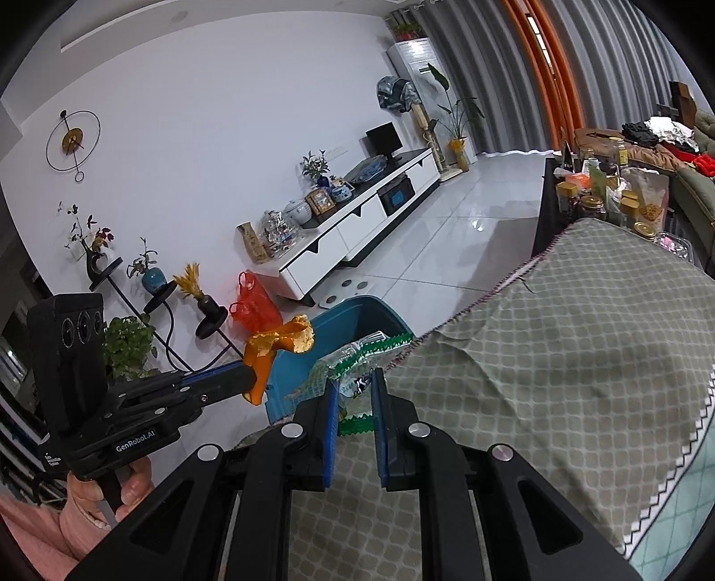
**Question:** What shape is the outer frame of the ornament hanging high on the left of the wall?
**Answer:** Its outer frame is a round ring.

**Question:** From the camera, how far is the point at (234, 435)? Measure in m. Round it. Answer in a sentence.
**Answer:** In camera coordinates, the point at (234, 435) has a depth of 1.2 metres.

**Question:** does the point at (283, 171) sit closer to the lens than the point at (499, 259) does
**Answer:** No.

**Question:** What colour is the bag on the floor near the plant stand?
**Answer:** The bag is red.

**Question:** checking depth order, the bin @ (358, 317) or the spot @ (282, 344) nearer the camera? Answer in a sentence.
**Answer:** In the comparison between the bin @ (358, 317) and the spot @ (282, 344), the closer to the camera is the spot @ (282, 344).

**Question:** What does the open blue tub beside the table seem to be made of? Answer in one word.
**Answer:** Plastic

